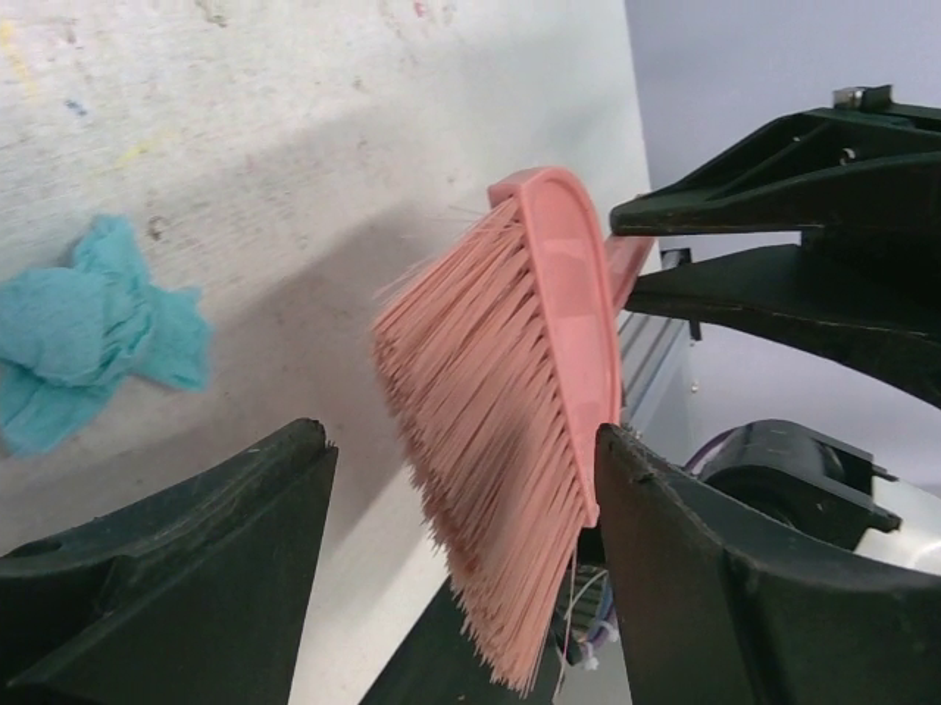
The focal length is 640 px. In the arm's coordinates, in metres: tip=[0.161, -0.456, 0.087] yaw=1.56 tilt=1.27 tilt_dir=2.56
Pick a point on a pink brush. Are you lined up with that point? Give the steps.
Pink brush: at (499, 329)
Spot straight below the gripper: (458, 432)
Gap right in the image: about 0.011 m
Gap up in the image: about 0.024 m
Image right, in the arm's axes = (cos(yaw), sin(yaw)) = (cos(1.56), sin(1.56)) = (0.011, 1.000)
Image up, in the arm's axes = (-sin(yaw), cos(yaw)) = (-1.000, 0.011)
Move = gap right * image right + gap up * image up = 0.011 * (0.011, 1.000) + 0.024 * (-1.000, 0.011) = (-0.024, 0.011) m
Target = tip + move = (0.161, -0.456) + (-0.024, 0.011) = (0.137, -0.445) m
Length of the move = sqrt((-0.024)^2 + 0.011^2) = 0.026 m
Lined up (within 0.02 m)? 0.026 >= 0.02, so no
